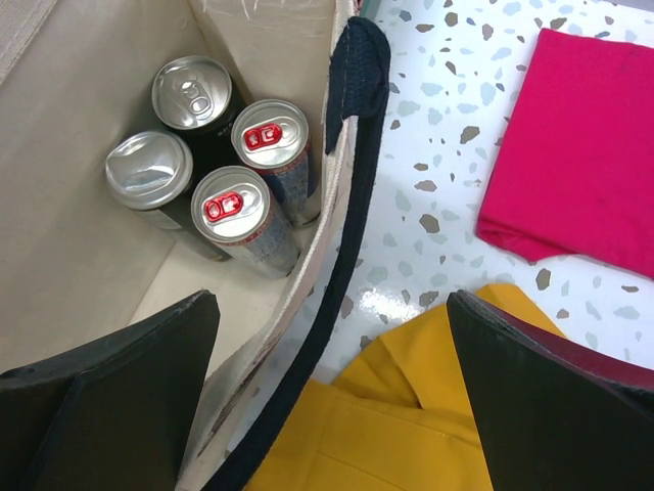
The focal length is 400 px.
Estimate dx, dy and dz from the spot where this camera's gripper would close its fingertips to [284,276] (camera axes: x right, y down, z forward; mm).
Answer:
(-45, 5, 222)

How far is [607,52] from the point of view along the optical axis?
393 mm

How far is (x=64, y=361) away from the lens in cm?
8.2

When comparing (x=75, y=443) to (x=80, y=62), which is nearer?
(x=75, y=443)

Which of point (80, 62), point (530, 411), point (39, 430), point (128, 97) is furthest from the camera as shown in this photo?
point (128, 97)

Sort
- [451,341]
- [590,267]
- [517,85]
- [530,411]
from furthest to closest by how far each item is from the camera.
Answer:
[517,85] > [590,267] > [451,341] > [530,411]

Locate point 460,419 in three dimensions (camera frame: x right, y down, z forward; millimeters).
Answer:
(97, 130, 309)

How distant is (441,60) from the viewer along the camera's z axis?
1.379 feet

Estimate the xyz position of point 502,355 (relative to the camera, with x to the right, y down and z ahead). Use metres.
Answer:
(0.043, 0.027, 0.104)

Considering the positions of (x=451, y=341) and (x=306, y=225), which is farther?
(x=306, y=225)

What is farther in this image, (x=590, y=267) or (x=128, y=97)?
(x=590, y=267)

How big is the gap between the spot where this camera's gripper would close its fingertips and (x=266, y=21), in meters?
0.146

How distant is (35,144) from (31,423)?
0.692 ft

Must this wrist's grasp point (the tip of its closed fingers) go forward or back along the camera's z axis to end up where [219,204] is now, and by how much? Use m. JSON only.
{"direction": "forward", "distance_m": 0.105}

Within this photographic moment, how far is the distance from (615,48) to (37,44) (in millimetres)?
477

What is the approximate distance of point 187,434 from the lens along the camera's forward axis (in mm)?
120

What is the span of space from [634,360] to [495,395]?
1.045 ft

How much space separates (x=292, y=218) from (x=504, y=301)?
7.53 inches

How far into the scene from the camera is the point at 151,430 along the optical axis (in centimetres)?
9.7

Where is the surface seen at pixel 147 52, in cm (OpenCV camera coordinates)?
(-11.7, -12.4, 24.8)

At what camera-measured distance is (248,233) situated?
0.820 ft

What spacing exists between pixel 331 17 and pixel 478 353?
171 millimetres

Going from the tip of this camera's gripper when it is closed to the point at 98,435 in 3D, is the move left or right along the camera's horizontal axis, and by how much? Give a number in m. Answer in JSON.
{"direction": "left", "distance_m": 0.044}

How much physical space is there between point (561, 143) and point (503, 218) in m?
0.095

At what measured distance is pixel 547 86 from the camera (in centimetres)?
39.1

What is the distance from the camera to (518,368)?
9.4 centimetres

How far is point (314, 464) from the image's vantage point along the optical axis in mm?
292
